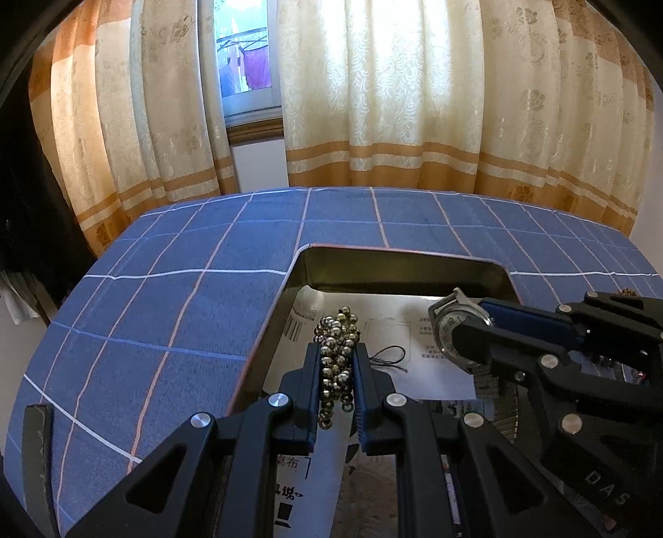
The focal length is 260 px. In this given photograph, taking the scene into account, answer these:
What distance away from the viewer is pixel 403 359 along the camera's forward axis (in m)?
0.155

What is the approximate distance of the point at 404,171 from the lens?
62.2 cm

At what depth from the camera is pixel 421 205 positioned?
31.5 cm

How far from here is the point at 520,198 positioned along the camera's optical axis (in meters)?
0.638

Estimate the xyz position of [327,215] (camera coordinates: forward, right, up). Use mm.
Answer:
(300, -8, 85)

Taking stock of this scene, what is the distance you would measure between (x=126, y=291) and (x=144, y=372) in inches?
5.02

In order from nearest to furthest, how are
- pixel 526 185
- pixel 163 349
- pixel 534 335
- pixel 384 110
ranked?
pixel 534 335 → pixel 163 349 → pixel 384 110 → pixel 526 185

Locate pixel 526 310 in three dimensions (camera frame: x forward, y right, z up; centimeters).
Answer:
(9.0, 8.7, -1.1)

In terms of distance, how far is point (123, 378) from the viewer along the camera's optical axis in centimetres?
13.9

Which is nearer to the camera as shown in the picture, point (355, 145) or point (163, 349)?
point (163, 349)

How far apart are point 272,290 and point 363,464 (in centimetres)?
14.9

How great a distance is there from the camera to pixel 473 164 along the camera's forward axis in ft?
1.952

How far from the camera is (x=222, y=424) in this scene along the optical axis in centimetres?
6.8

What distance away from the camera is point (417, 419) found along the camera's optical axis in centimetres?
6.7

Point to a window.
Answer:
[245, 54]

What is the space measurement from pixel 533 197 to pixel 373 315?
0.826m

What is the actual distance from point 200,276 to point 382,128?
1.883 ft

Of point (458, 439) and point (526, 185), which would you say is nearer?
point (458, 439)

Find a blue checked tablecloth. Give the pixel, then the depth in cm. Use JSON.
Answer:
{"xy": [174, 298], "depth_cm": 20.3}
